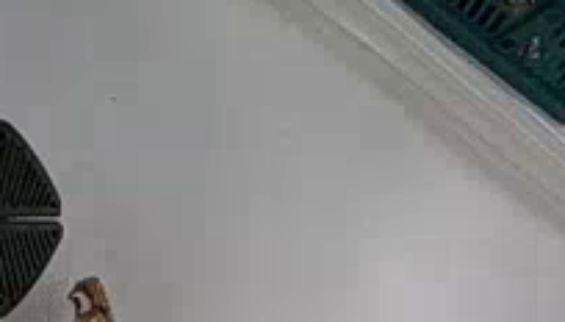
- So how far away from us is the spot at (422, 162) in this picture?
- 13.7 inches.
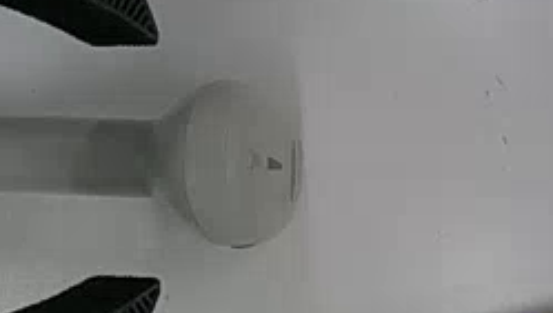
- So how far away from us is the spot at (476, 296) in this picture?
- 10.6 inches.
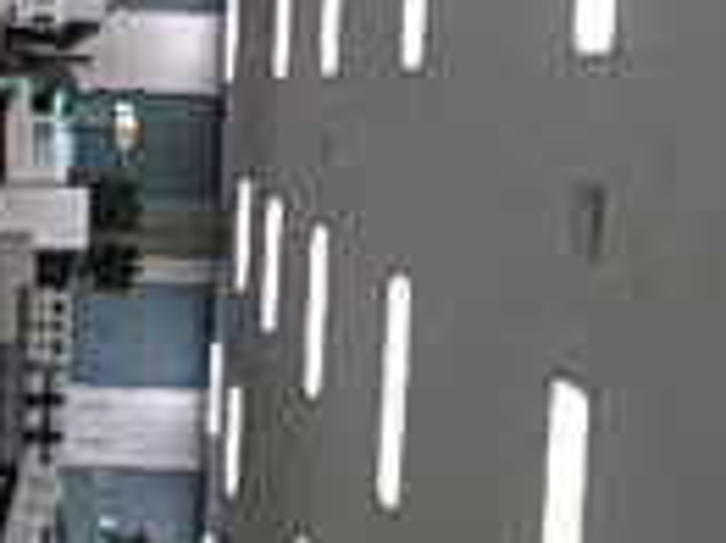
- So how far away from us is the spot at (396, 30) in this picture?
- 275.4 inches.
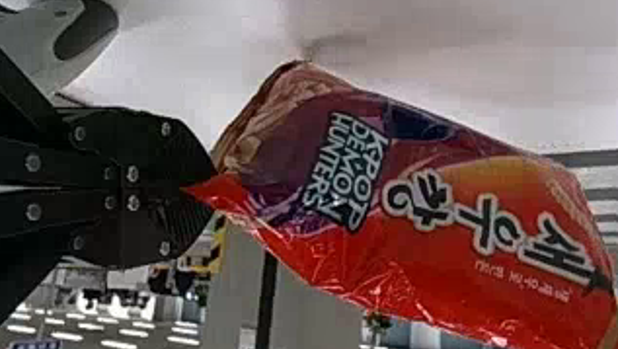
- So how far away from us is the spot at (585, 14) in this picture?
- 8.7 inches.
